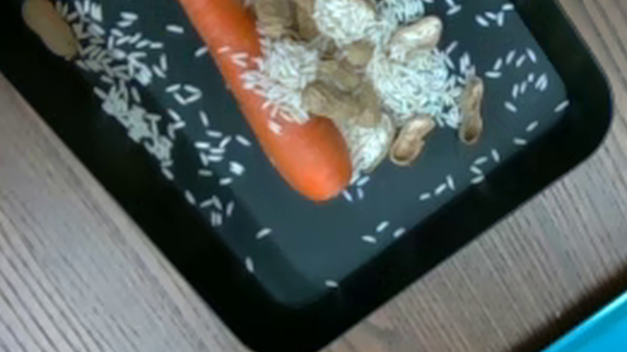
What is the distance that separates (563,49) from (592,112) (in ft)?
0.10

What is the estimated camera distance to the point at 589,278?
1.176ft

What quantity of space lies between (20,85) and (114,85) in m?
0.04

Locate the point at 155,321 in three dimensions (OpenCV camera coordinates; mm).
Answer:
(-72, 69, 382)

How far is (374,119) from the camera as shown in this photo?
342 millimetres

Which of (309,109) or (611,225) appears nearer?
(309,109)

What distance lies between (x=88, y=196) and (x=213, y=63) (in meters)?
0.08

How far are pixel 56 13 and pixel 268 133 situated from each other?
0.334ft

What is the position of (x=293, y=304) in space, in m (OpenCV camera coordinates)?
(-0.008, 0.061, 0.372)

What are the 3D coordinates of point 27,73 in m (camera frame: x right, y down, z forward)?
(-0.114, -0.041, 0.349)

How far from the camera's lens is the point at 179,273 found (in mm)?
348

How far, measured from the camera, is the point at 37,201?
0.38 meters

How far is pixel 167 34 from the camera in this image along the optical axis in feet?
1.16

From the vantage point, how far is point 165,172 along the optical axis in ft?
1.20

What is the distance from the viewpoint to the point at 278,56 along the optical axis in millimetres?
324

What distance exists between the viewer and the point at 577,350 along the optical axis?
1.190 ft

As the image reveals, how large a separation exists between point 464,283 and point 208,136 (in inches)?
5.28

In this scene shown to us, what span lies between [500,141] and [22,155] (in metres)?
0.21

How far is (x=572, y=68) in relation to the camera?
332mm
